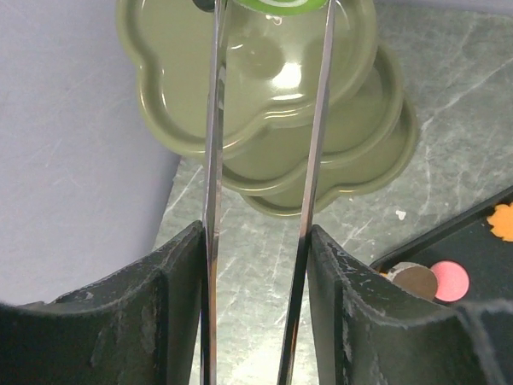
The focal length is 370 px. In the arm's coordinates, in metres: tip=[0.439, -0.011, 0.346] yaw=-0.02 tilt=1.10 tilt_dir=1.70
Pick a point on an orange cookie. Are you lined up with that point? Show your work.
Orange cookie: pixel (512, 221)
Spot straight below the gripper: (347, 245)
Error right in the image ≈ 0.181 m
Error up in the image ≈ 0.025 m
Image right, in the arm's axes = (cos(yaw), sin(yaw)) = (cos(-0.02), sin(-0.02)) = (1.000, -0.020)
Image up, in the arm's axes = (-sin(yaw), cos(yaw)) = (0.020, 1.000)
Move = error right * image right + error up * image up = 0.181 * (1.000, -0.020) + 0.025 * (0.020, 1.000) = (0.181, 0.021) m
Target = tip + move = (0.439, -0.011) + (0.181, 0.021) = (0.620, 0.010) m
Length of the move = sqrt(0.181^2 + 0.021^2) = 0.182 m
Lined up (within 0.02 m)? 0.182 >= 0.02, so no
